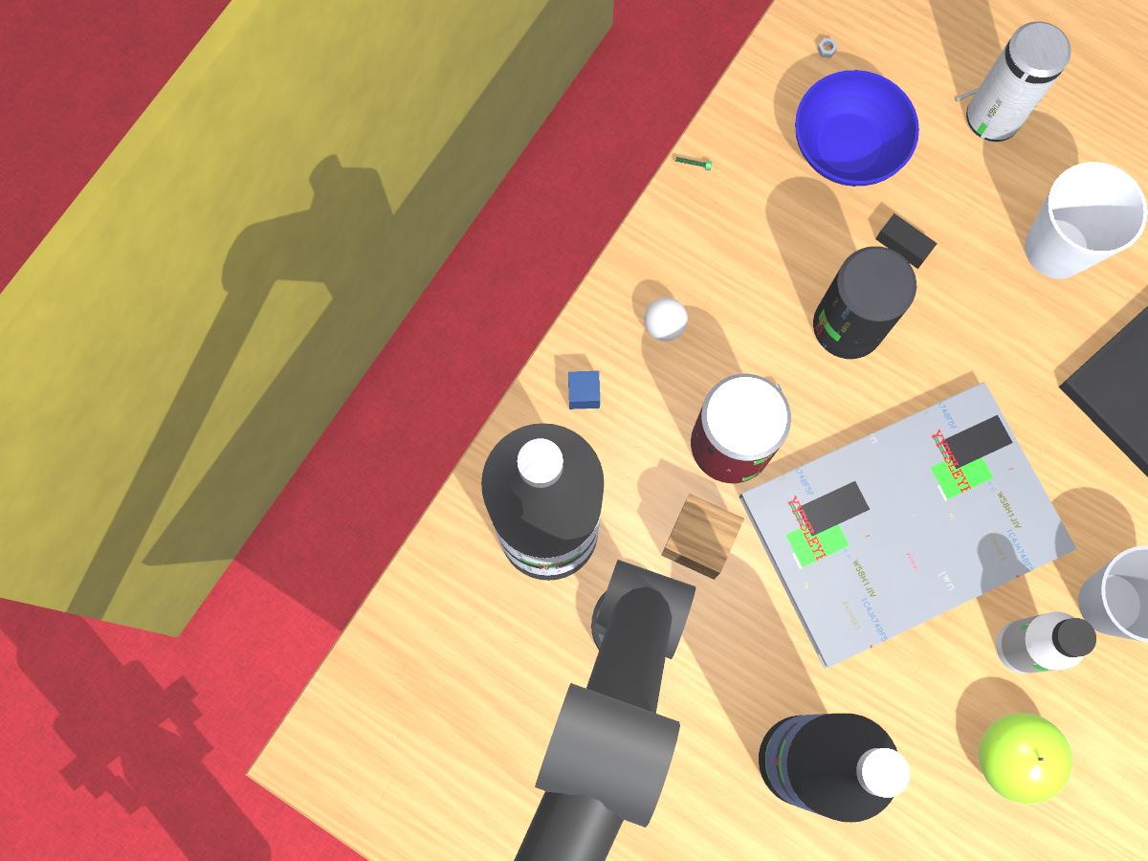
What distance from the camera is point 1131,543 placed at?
1144mm

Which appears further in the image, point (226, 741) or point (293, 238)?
point (226, 741)

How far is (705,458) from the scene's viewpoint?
1.111 metres

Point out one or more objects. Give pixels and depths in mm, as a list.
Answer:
- cube [584, 389]: 1147 mm
- can [739, 428]: 1055 mm

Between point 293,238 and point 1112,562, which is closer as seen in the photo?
point 1112,562

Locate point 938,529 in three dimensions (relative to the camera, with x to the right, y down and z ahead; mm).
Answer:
(320, 87, 1128)

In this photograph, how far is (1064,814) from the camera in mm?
1092

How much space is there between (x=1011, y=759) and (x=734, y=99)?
65.0 cm

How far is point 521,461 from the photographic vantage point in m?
0.843

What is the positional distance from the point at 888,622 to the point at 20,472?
767mm

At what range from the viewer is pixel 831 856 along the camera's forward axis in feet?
3.557

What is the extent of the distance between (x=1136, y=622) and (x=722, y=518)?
376mm

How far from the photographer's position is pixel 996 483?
113.7 centimetres

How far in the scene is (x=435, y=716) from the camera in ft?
3.642

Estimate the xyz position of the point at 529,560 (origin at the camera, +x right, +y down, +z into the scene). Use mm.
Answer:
(-35, 102, 1012)

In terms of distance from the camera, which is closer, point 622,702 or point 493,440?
point 622,702

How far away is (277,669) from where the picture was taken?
5.797 feet

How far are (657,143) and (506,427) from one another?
2.975 ft
